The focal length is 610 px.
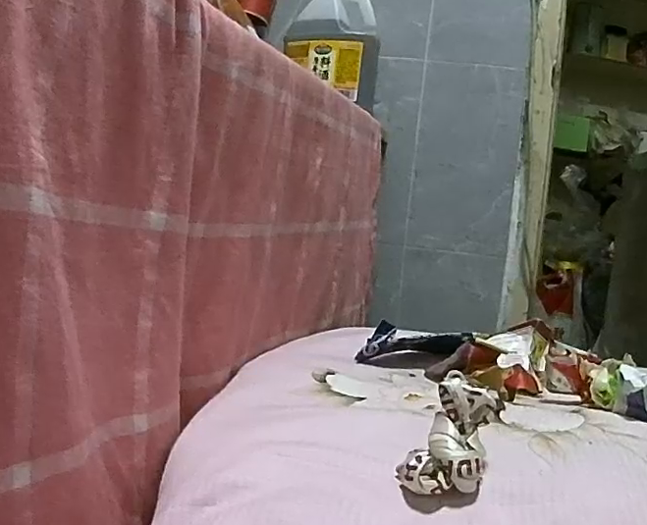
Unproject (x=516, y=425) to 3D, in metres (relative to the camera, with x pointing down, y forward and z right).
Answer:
(0.091, 0.317, 0.108)

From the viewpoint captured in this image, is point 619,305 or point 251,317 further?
point 619,305

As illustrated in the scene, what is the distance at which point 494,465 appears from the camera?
0.272m

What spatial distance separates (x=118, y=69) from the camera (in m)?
0.261

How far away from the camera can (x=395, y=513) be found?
9.31 inches

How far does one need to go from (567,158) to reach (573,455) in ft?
5.814

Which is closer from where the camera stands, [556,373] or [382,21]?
[556,373]

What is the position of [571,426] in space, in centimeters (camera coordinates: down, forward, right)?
(9.3, 31.7, 14.2)

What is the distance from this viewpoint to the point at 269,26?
0.948 meters

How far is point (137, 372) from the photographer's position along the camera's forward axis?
0.306m

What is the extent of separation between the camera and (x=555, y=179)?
1.809 meters

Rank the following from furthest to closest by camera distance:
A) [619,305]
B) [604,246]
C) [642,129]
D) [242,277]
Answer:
[642,129]
[604,246]
[619,305]
[242,277]

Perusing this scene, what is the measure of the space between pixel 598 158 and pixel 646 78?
19.93 inches

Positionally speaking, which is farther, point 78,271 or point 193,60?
point 193,60

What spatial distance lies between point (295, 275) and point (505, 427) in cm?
28.4

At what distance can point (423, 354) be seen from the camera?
17.88 inches

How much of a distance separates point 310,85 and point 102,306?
1.047ft

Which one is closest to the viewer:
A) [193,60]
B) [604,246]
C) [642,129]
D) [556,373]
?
[193,60]

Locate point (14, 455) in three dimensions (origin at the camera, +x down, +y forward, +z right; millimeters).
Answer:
(69, 209, -126)

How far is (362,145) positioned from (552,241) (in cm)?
128.3

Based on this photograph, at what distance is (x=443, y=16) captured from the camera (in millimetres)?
879

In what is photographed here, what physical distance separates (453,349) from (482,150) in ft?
1.691

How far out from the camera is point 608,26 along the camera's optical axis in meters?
1.956
